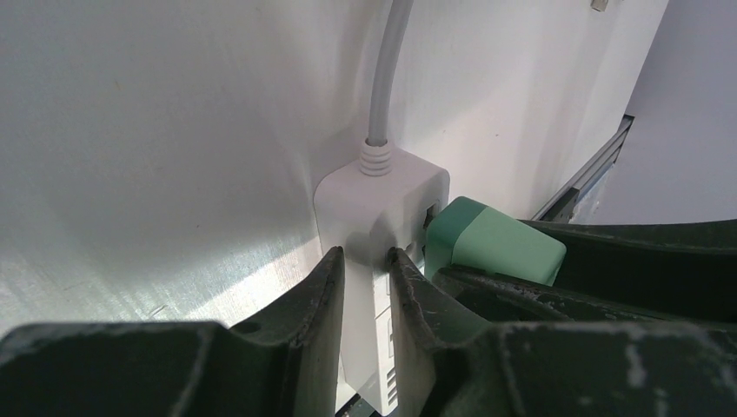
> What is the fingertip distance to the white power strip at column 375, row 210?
Distance is 1.0in.
